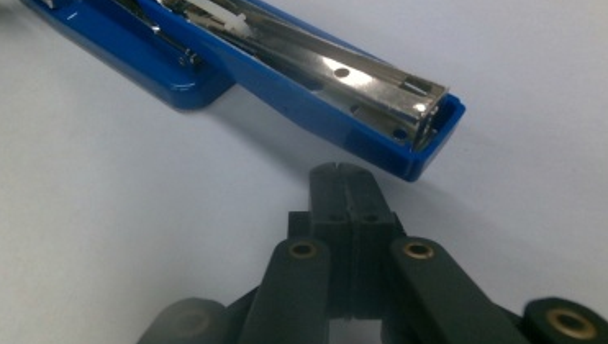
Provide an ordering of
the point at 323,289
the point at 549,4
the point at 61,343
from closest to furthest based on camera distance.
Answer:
the point at 323,289
the point at 61,343
the point at 549,4

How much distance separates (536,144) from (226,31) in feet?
0.375

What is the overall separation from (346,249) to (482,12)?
151 millimetres

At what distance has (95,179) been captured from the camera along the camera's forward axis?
122 millimetres

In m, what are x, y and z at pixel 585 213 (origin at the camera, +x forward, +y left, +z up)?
(0.113, -0.090, -0.013)

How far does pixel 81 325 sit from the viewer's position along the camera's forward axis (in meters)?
0.098

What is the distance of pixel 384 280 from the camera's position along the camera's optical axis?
0.242 ft

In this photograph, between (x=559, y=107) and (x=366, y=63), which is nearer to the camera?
(x=366, y=63)

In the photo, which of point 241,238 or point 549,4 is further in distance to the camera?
point 549,4

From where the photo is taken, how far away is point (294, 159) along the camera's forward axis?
124 mm

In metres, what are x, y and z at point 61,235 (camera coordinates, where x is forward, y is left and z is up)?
(0.111, 0.076, -0.020)

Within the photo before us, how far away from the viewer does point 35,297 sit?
0.102m

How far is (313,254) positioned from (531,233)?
0.081 metres

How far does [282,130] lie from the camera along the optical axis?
131 mm

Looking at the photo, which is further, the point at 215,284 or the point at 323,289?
the point at 215,284

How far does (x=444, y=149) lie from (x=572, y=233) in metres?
0.046

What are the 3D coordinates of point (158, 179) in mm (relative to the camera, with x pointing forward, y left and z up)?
(121, 50, -2)

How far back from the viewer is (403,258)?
6.6 cm

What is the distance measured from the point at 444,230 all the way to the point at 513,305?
0.027 meters

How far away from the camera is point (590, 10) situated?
167 millimetres

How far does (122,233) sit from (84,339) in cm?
3.0

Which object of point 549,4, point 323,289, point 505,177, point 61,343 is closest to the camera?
point 323,289

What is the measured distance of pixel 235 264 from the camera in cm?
10.6
